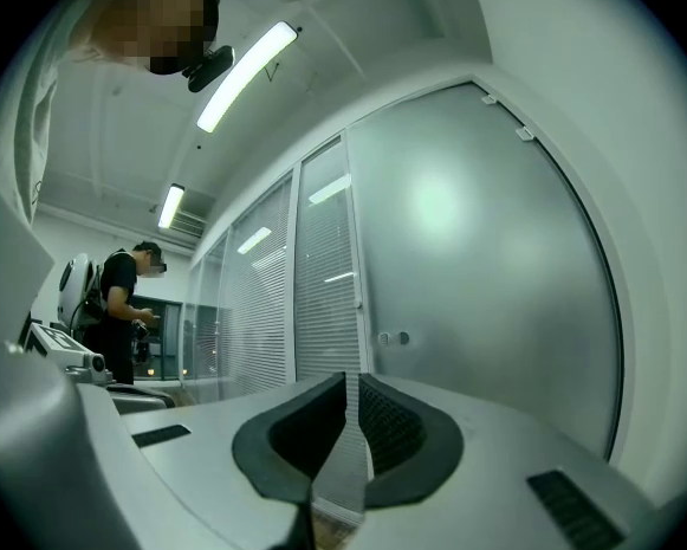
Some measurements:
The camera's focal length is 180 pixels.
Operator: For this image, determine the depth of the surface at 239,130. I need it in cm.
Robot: 189.7 centimeters
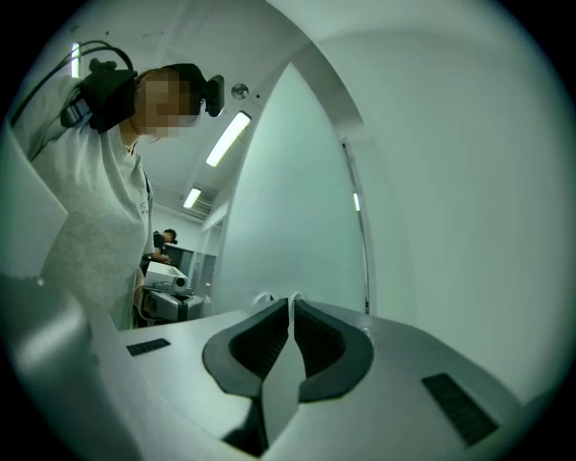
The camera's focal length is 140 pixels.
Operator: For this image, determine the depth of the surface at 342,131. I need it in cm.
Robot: 112.9 centimeters
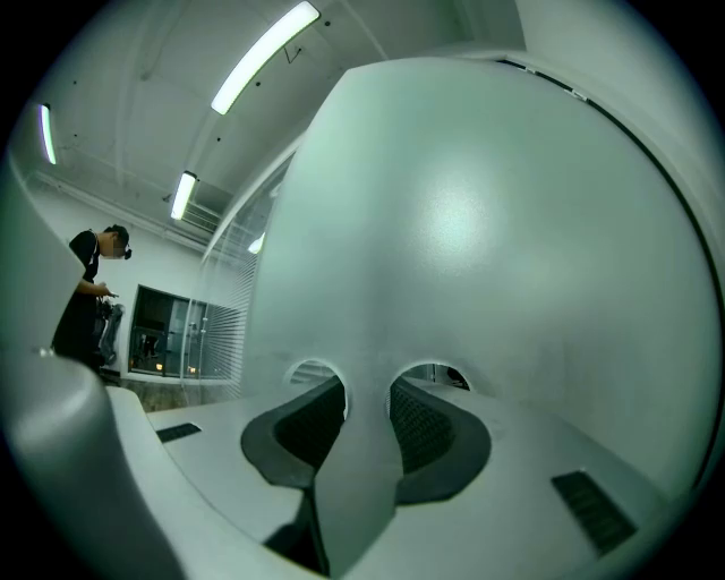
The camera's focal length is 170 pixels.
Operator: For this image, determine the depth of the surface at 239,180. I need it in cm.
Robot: 231.7 centimeters
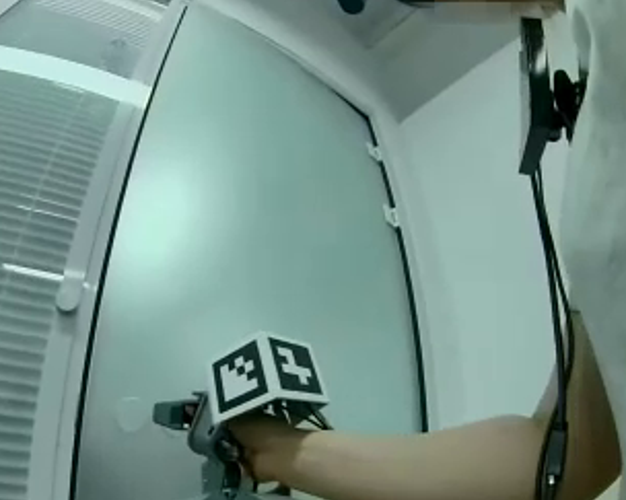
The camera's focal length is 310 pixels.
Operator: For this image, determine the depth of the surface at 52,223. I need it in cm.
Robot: 37.1 centimeters
